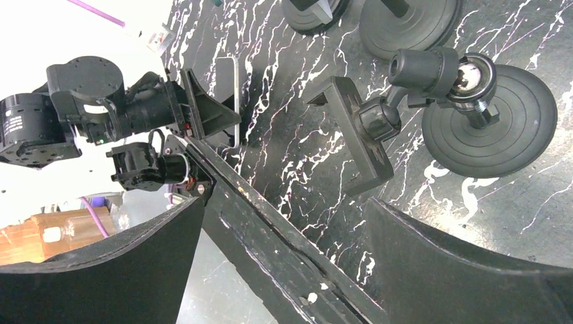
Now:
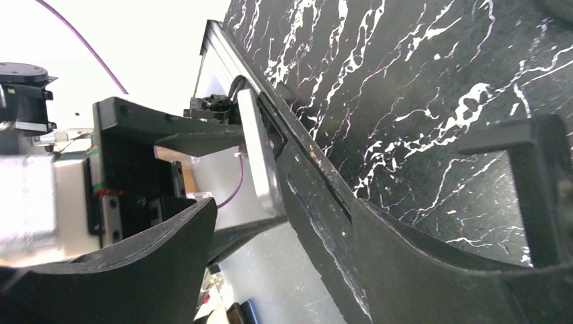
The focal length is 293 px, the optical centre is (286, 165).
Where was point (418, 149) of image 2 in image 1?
[319, 160]
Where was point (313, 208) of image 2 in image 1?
[246, 236]
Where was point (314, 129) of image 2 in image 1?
[238, 165]
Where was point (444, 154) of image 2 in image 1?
[337, 159]
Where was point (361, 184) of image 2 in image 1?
[283, 201]
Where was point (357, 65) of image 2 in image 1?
[265, 107]
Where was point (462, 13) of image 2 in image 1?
[328, 61]
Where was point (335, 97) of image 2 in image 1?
[252, 135]
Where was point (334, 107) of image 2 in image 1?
[252, 143]
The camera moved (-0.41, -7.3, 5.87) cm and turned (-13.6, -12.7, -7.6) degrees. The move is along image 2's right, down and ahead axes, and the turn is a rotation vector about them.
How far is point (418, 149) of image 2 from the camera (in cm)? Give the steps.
Same point in image 1: (319, 160)
Lens distortion: small
Corrected for the turn = (319, 160) rotated by (13.6, 12.7, 7.6) degrees = (395, 96)
Parallax in y = 96 - 149 = -53 px
Pixels from centre = 96 - 165 = -69 px
Depth = (focal length × move down - pixels from centre × move ahead) / parallax = (293 × (-7.3) - (-69) × 5.87) / (-53) = (-2138.9 - (-405.03)) / (-53) = -1733.87 / (-53) = 32.7 cm
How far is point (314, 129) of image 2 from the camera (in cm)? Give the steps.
Same point in image 1: (238, 165)
Lens distortion: small
Corrected for the turn = (238, 165) rotated by (13.6, 12.7, 7.6) degrees = (308, 92)
Parallax in y = 92 - 129 = -37 px
Pixels from centre = 92 - 165 = -73 px
Depth = (focal length × move down - pixels from centre × move ahead) / parallax = (293 × (-7.3) - (-73) × 5.87) / (-37) = (-2138.9 - (-428.51)) / (-37) = -1710.39 / (-37) = 46.2 cm
